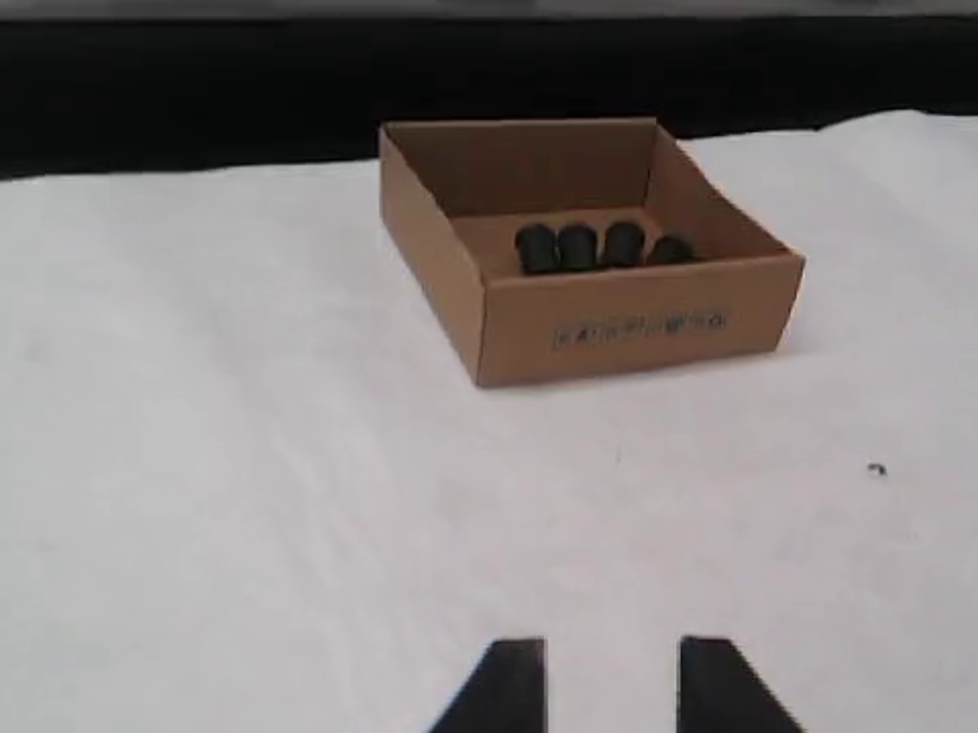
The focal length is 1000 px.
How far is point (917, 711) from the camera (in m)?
0.32
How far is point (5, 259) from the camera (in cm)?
43.8
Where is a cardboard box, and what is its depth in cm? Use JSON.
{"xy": [630, 332], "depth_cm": 41.1}
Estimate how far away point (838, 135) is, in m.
0.69
